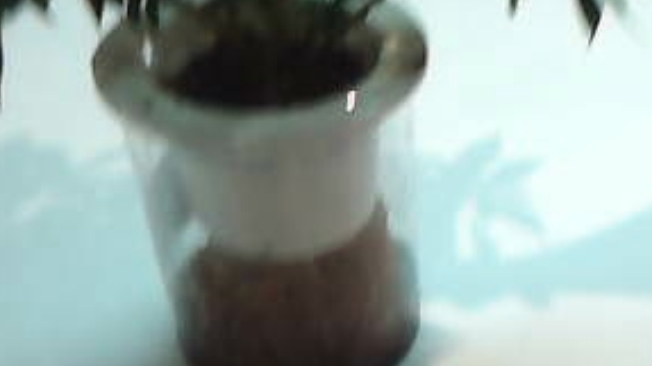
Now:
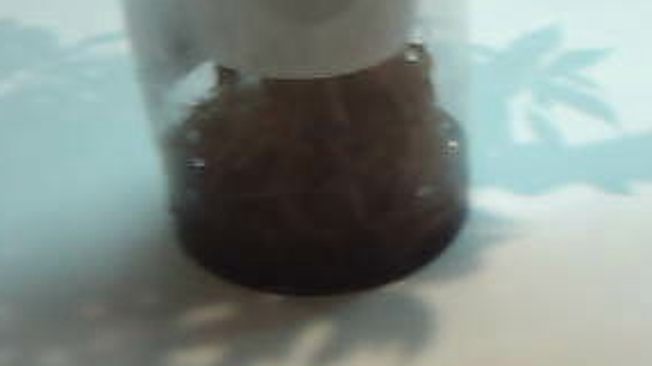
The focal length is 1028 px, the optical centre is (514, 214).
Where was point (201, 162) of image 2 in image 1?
[206, 312]
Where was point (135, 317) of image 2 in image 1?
out of view
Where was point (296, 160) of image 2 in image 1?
[281, 313]
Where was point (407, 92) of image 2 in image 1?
[369, 253]
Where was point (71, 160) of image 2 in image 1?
[92, 281]
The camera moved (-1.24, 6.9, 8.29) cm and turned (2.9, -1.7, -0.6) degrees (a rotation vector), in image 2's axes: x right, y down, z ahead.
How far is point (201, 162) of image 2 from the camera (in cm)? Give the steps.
Same point in image 1: (206, 312)
Lens distortion: small
Without the rotation = (206, 312) rotated by (-2.9, 1.7, 0.6) degrees = (236, 361)
Disparity in y = 361 - 162 = 199 px
Pixels from centre = 361 - 214 = 147 px
Depth = (focal length × move down - pixels from centre × move ahead) / disparity = (1028 × 6.9 - 147 × 8.29) / 199 = (7093.2 - 1218.63) / 199 = 5874.57 / 199 = 29.5 cm
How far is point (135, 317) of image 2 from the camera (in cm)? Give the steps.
Same point in image 1: out of view, so can't triangulate
Estimated depth ≈ 30.4 cm
